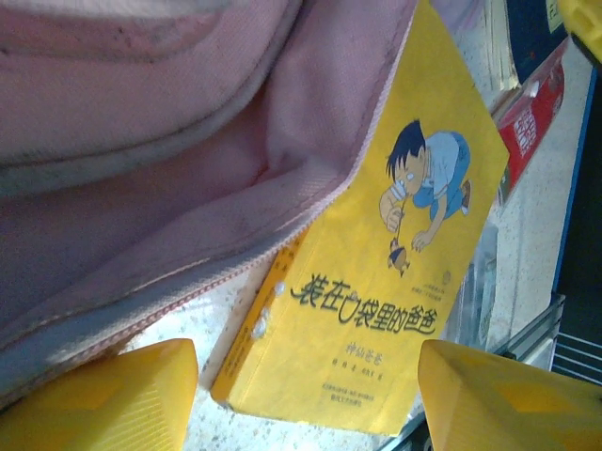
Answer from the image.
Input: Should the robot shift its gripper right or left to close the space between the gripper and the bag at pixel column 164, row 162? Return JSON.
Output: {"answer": "left"}
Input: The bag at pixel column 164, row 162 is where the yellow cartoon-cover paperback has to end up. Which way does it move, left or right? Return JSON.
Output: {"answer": "left"}
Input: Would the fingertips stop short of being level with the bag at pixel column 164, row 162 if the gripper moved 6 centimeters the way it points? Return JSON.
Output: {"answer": false}
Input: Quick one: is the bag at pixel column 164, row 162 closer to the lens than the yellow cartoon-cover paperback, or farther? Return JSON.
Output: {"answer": "closer"}
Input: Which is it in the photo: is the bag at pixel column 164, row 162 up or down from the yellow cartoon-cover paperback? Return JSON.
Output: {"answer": "up"}
